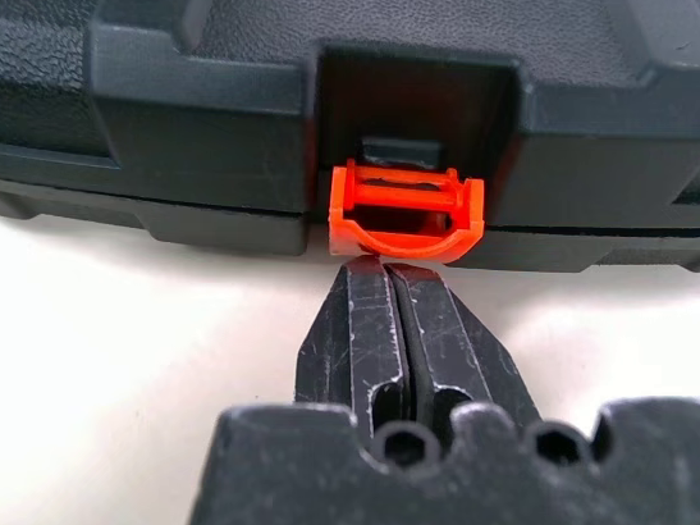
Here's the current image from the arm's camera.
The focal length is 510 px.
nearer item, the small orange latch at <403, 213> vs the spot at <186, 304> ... small orange latch at <403, 213>
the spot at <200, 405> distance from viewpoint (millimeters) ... 114
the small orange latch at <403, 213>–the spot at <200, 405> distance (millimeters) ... 63
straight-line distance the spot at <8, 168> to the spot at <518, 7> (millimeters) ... 105
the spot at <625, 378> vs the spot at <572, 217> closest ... spot at <572, 217>
